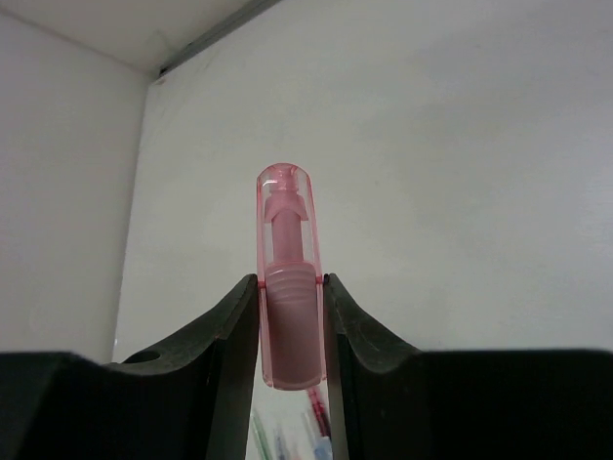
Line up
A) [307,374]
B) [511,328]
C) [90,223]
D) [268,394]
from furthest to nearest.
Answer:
[90,223], [268,394], [511,328], [307,374]

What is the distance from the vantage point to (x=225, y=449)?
0.078 meters

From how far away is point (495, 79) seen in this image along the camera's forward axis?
0.264m

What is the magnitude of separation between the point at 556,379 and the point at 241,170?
0.440 metres

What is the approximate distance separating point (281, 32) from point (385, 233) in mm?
279

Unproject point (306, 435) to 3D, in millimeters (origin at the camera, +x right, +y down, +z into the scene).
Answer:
(0, 178, 331)

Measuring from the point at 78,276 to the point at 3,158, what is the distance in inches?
7.99

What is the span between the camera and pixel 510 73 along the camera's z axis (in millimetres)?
258

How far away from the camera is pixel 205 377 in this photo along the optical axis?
64 mm

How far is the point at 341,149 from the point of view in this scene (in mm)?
351

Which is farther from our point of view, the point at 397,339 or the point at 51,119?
the point at 51,119

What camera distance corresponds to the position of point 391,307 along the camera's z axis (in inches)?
11.57

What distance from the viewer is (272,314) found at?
0.138 m

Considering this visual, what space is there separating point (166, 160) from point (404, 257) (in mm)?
434

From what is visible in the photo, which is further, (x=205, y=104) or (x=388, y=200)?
(x=205, y=104)

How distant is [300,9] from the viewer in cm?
42.1

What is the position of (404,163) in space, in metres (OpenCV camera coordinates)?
(0.077, -0.052, 0.304)

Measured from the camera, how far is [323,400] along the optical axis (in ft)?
1.064

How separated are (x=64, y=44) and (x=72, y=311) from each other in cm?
42.6

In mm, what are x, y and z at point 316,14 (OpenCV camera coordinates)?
(11, -225, 401)

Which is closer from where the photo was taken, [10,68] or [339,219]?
[339,219]

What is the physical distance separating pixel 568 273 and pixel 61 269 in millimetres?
659

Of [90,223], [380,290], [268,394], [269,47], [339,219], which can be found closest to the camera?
[380,290]
